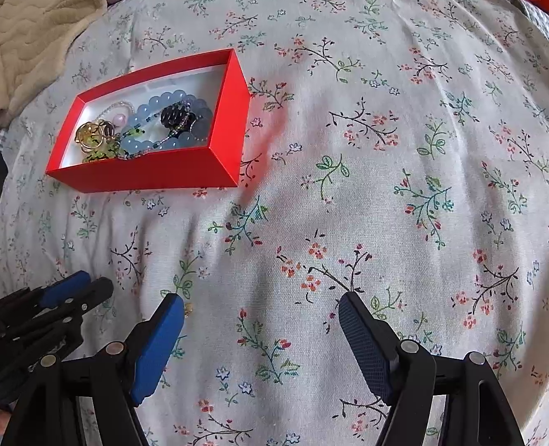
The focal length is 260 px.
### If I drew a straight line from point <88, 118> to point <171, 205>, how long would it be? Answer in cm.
around 14.5 cm

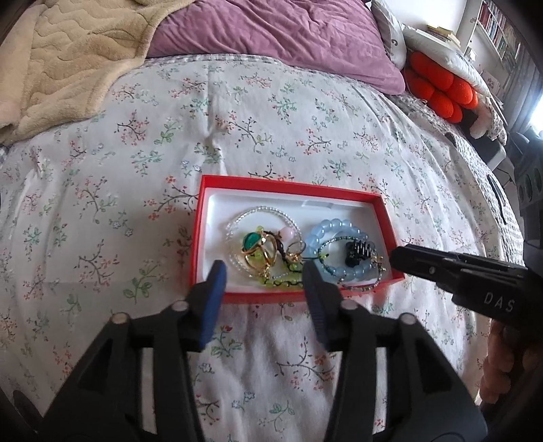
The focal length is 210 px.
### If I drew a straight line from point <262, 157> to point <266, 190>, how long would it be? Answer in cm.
around 9.3 cm

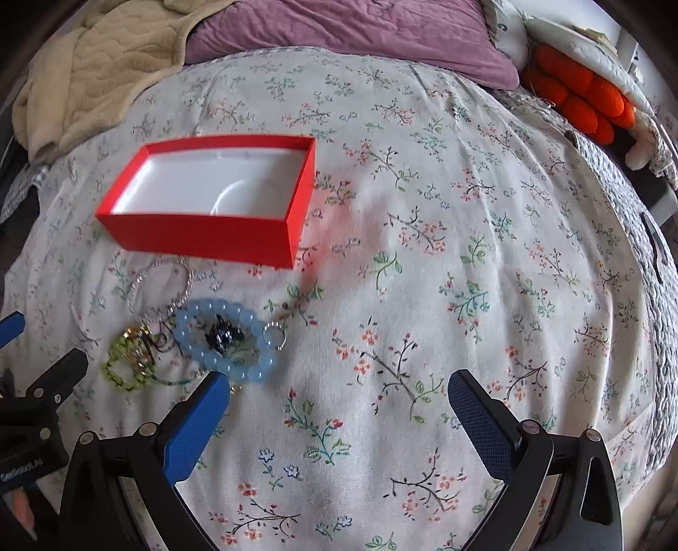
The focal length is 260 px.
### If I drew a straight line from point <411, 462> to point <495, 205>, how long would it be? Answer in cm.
around 25.8 cm

